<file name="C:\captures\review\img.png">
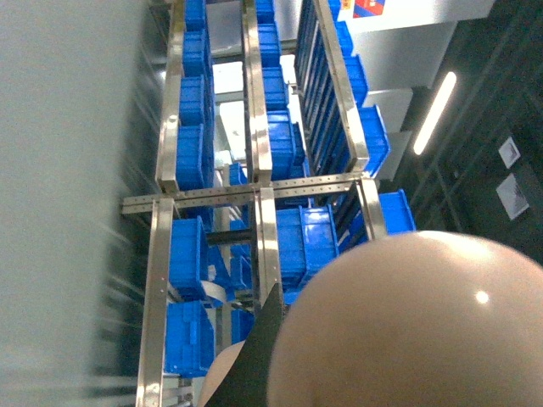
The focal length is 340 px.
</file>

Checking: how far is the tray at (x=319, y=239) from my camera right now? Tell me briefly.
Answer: Around 1.77 meters.
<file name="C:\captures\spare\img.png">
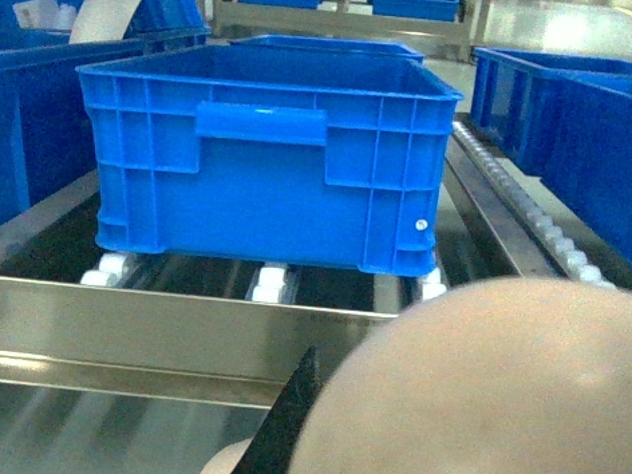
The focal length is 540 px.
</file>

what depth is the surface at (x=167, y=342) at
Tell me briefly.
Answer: The surface at (x=167, y=342) sits about 0.42 meters away.
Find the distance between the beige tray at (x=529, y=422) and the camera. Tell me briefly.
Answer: Depth: 0.06 meters.
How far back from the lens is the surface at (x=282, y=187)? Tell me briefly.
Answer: Roughly 0.46 meters from the viewpoint.
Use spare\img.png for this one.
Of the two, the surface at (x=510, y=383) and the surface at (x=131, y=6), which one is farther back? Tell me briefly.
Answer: The surface at (x=131, y=6) is deeper.
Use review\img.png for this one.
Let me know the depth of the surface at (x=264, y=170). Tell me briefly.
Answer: Maybe 1.88 meters.
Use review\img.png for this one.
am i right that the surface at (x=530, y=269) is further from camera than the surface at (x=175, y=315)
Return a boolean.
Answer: False
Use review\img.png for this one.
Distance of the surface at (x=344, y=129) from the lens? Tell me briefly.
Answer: It's about 2.01 meters away.
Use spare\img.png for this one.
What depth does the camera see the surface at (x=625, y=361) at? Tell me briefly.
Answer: Around 0.07 meters.
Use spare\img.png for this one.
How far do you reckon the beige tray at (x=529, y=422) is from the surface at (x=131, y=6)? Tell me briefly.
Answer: Straight line: 0.84 meters.
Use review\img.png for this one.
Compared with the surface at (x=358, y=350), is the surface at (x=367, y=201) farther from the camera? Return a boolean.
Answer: True
